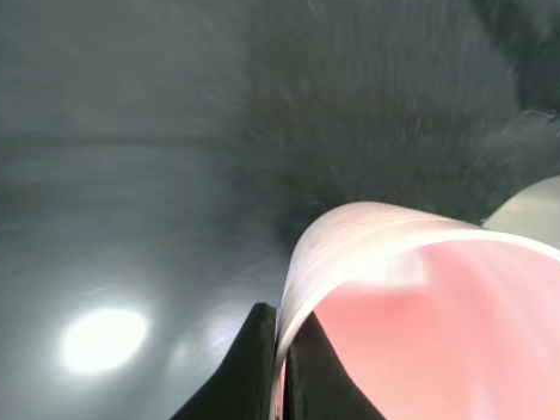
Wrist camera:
Question: Which is the far one, the spot at pixel <431, 374> or the spot at pixel <4, 343>?
a. the spot at pixel <431, 374>
b. the spot at pixel <4, 343>
Answer: b.

Question: Depth check: which is nearer the camera, the spot at pixel <490, 203> or the spot at pixel <262, 45>?
a. the spot at pixel <490, 203>
b. the spot at pixel <262, 45>
Answer: b.

Question: Camera-to-pink cup @ <449, 328> range?
a. 3.1 centimetres
b. 15.0 centimetres
c. 5.3 centimetres
d. 8.9 centimetres
Answer: b.

Question: am i right that the spot at pixel <412, 139> is further from camera than the spot at pixel <436, 383>
a. No
b. Yes
Answer: b.

Question: Estimate the distance from the camera to the spot at pixel <63, 149>.
a. 30.2 centimetres
b. 16.1 centimetres
Answer: b.

